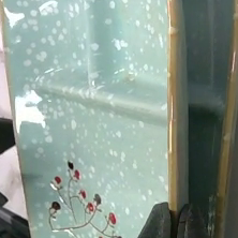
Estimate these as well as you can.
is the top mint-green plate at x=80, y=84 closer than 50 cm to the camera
yes
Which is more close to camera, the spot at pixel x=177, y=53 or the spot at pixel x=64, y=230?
The spot at pixel x=177, y=53 is closer.
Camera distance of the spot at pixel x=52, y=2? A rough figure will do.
Roughly 21 cm from the viewpoint.
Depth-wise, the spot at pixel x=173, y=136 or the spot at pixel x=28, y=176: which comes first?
the spot at pixel x=173, y=136
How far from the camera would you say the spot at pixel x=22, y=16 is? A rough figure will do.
Close to 22 cm.
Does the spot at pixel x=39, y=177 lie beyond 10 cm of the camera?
yes
